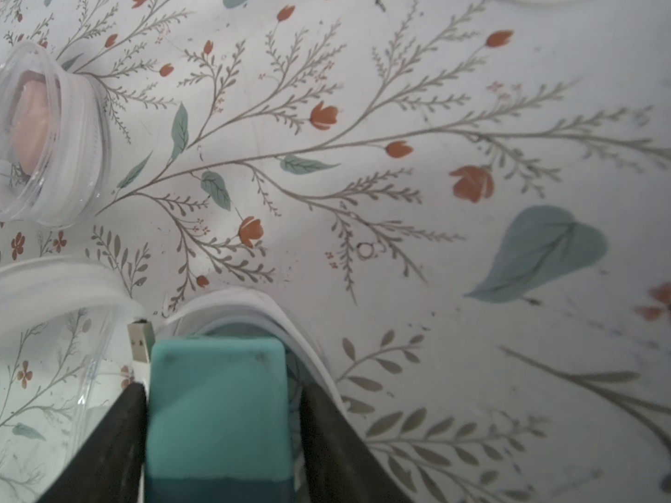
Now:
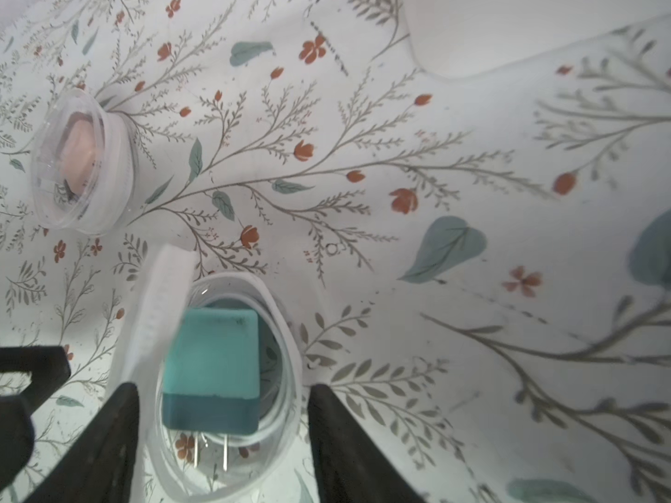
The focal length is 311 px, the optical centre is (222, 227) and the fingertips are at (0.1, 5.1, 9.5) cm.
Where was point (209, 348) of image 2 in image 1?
[216, 400]
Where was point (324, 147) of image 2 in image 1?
[352, 110]
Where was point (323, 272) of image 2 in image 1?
[353, 282]
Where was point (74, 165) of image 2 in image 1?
[25, 139]
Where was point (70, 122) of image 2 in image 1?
[20, 84]
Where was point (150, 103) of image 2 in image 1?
[123, 61]
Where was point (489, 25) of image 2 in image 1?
out of view
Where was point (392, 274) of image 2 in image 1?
[456, 288]
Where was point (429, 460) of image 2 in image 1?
out of view
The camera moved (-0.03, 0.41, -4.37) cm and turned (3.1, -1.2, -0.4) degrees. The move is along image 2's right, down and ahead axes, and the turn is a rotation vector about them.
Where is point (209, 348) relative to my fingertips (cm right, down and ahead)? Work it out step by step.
Same point in image 1: (216, 400)
Lens distortion: small
Corrected for the turn = (216, 400) rotated by (-3.1, 1.2, 0.4) degrees = (221, 423)
Shift in y = 423 - 348 = 75 px
Pixels from centre = 423 - 227 = 196 px
Depth = (focal length · move down - pixels from centre · move ahead) / shift = (311 · 0.41 - 196 · (-4.37)) / 75 = (127.51 - (-856.52)) / 75 = 984.03 / 75 = 13.1 cm
Right of the camera ≈ -0.6 cm
Down from the camera ≈ 4.8 cm
From the fingertips = (right, down, depth) - fingertips = (-0.6, 4.8, 13.1) - (0.1, 5.1, 9.5) = (-0.7, -0.3, 3.6) cm
Between the fingers? no
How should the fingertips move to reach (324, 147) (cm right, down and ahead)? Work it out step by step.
Same point in image 1: (352, 110)
Lens distortion: small
Corrected for the turn = (352, 110) rotated by (-3.1, 1.2, 0.4) degrees = (358, 129)
Shift in x = 358 - 324 = 34 px
Pixels from centre = 358 - 222 = 136 px
Depth = (focal length · move right - pixels from centre · move ahead) / shift = (311 · (-0.03) - 136 · (-4.37)) / 34 = (-9.33 - (-594.32)) / 34 = 584.99 / 34 = 17.2 cm
Right of the camera ≈ 5.6 cm
Down from the camera ≈ -4.1 cm
From the fingertips = (right, down, depth) - fingertips = (5.6, -4.1, 17.2) - (0.1, 5.1, 9.5) = (5.5, -9.2, 7.7) cm
Between the fingers? no
